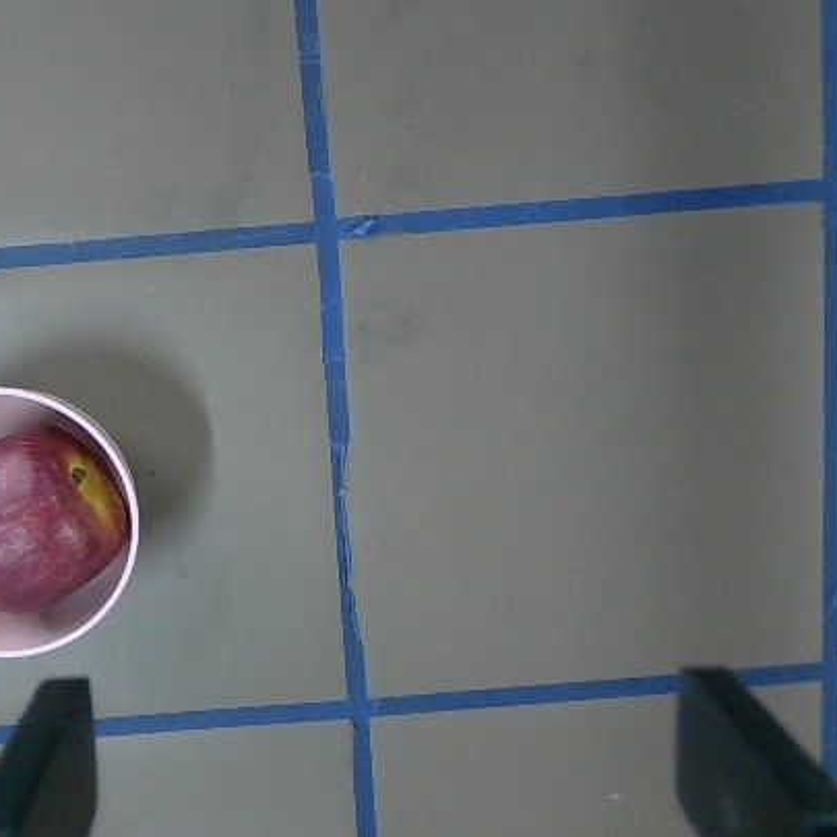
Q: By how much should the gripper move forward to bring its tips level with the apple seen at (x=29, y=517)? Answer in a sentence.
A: The forward offset of the apple seen at (x=29, y=517) from the gripper's fingertips along the gripper's axis is 24.1 cm.
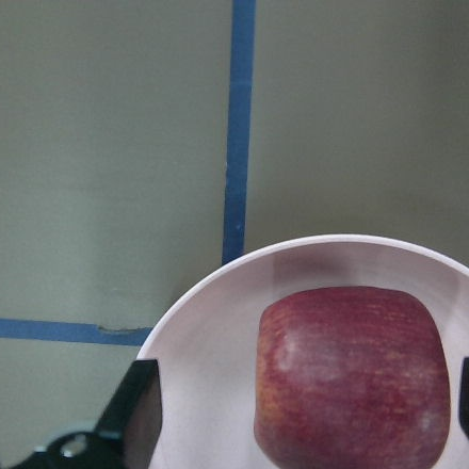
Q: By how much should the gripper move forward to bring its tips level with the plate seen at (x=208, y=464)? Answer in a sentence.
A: The forward offset of the plate seen at (x=208, y=464) from the gripper's fingertips along the gripper's axis is 7.1 cm.
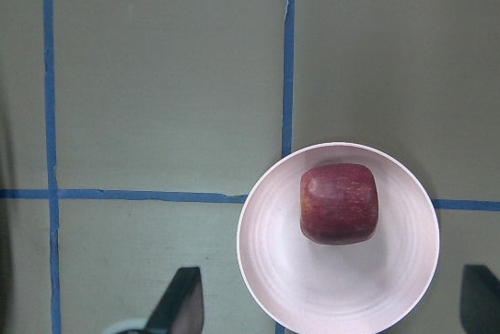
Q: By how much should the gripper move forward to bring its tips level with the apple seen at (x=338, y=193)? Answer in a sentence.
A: The forward offset of the apple seen at (x=338, y=193) from the gripper's fingertips along the gripper's axis is 20.4 cm.
